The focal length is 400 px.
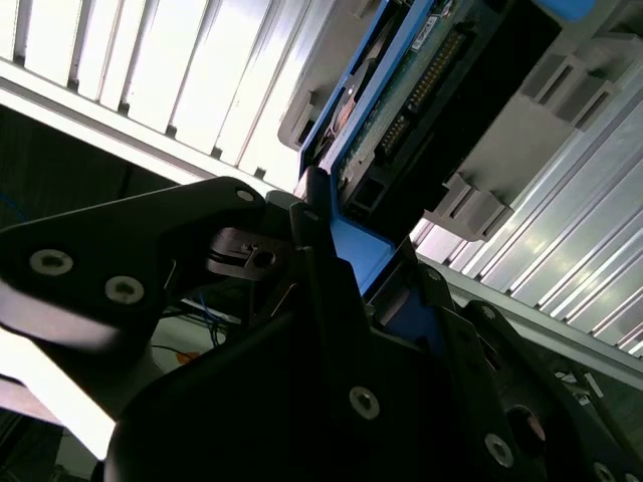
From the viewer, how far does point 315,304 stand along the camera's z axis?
8.1 centimetres

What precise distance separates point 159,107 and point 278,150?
101mm

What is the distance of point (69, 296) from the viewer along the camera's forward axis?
0.06 metres

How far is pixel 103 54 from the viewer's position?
0.30 m

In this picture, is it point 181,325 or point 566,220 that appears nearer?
point 566,220

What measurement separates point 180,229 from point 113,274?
0.02 meters

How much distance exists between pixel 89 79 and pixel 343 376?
0.34m

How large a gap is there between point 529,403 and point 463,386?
0.100 feet

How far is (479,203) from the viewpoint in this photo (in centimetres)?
34.3

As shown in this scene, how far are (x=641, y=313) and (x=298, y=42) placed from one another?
1.451ft

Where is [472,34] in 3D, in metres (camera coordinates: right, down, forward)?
(0.041, -0.055, 0.105)

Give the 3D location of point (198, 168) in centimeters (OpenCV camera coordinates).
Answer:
(-10.6, -6.2, 34.5)

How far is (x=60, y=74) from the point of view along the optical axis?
305 mm

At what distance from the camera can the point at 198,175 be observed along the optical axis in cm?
34.7

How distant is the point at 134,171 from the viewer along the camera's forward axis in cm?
122.7

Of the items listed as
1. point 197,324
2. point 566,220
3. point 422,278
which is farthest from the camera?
point 197,324

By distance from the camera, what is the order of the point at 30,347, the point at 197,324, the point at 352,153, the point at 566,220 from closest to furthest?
the point at 30,347 < the point at 352,153 < the point at 566,220 < the point at 197,324

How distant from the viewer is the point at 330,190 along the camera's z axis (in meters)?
0.14

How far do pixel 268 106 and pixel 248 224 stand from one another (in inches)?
9.06

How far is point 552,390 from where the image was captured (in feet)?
0.31

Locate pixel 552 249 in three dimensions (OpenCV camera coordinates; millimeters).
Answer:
(223, 10, 380)

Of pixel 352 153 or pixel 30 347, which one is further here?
pixel 352 153

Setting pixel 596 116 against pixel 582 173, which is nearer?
pixel 596 116
